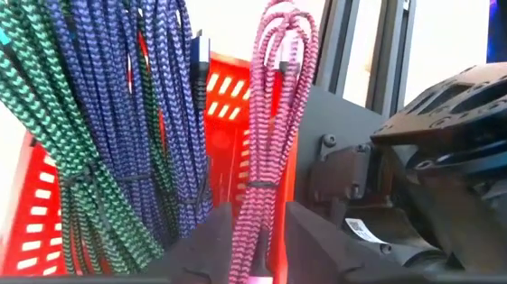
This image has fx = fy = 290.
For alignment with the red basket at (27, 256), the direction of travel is left.
